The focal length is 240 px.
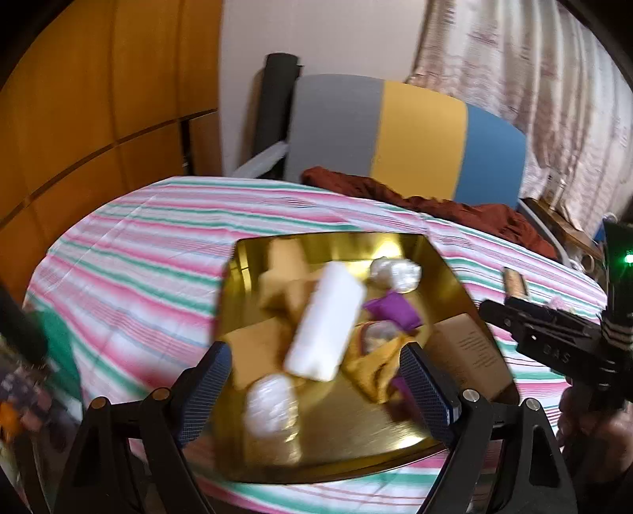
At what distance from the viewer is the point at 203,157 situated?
1.089 meters

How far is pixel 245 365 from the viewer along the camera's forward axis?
0.641ft

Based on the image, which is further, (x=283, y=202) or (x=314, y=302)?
(x=283, y=202)

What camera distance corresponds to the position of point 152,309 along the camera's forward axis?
27.4 cm

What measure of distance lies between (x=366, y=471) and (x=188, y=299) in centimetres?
28.5

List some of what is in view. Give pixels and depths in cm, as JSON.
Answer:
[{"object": "brown box", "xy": [467, 356], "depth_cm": 18.4}, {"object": "yellow packet", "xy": [376, 366], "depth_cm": 20.1}, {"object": "purple packet", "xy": [390, 310], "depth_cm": 26.1}, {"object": "gold tray", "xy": [356, 431], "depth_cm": 18.8}, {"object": "red-brown cloth", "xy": [435, 201], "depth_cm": 52.1}, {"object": "striped cloth", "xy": [139, 253], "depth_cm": 35.7}]

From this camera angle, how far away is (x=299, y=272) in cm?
27.6

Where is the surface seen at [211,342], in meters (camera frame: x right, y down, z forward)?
(-0.116, 0.075, 0.251)

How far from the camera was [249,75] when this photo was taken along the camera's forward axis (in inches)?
37.40

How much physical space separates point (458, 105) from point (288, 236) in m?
1.033

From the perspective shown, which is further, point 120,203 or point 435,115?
point 435,115

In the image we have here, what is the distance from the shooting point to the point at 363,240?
0.339 meters

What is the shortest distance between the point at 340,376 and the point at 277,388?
0.275 feet

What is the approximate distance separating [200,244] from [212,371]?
1.128 ft

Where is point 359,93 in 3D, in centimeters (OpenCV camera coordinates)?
(18.5, -76.5, 79.0)

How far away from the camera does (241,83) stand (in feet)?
3.230

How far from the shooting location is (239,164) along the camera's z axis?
1350mm

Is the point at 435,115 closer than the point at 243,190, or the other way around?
the point at 243,190
